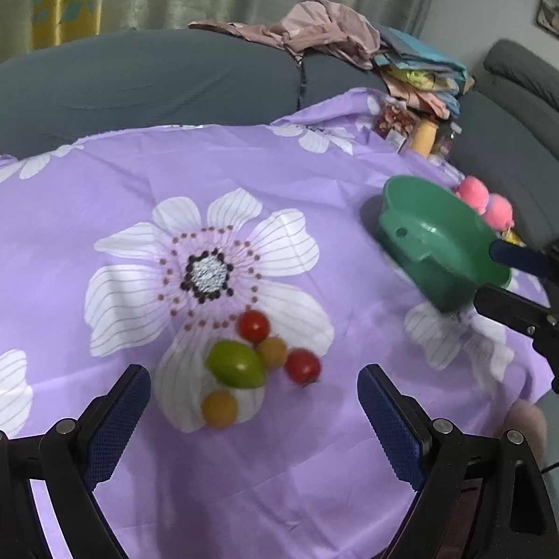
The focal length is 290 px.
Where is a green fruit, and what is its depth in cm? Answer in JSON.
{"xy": [234, 364], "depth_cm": 19.2}
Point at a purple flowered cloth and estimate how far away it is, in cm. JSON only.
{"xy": [118, 183], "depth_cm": 31.3}
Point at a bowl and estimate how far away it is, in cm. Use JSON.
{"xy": [439, 238], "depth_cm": 37.0}
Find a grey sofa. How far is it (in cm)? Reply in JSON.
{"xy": [146, 80], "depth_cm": 41.5}
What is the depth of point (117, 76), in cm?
38.6
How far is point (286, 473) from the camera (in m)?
0.167
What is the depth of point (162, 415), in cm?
17.3
